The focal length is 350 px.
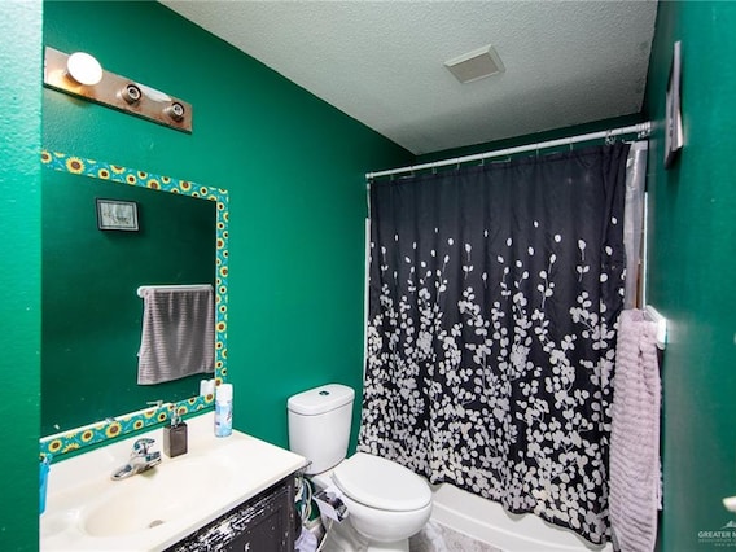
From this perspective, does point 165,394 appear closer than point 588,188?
Yes

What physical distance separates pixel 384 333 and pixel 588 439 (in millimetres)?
1209

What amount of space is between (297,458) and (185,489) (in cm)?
37

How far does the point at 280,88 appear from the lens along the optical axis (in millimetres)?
1761

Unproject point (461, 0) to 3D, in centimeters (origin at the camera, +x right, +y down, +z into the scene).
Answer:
(34, -100, 129)

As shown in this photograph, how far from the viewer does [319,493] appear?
164 centimetres

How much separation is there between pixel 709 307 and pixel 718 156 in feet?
0.83

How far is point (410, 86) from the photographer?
6.11 ft

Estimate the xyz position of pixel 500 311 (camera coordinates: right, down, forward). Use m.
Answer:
(0.73, 0.20, 1.95)

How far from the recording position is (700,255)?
69cm

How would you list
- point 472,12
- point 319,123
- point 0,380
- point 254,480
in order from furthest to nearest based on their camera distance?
point 319,123, point 472,12, point 254,480, point 0,380

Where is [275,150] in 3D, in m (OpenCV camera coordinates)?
(-0.46, -0.62, 1.74)

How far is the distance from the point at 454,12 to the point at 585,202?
1.07m

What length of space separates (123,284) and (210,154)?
2.04 ft

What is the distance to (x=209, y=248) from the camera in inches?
56.6

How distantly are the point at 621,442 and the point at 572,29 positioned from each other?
160 cm

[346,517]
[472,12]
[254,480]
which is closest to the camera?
[254,480]

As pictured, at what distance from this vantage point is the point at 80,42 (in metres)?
1.08

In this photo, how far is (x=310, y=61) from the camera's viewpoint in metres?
1.65

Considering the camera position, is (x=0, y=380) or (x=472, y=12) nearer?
(x=0, y=380)

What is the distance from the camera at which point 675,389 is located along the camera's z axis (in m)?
0.91

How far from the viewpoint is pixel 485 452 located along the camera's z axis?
6.52 ft

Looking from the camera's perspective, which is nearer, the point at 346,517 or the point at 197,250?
the point at 197,250
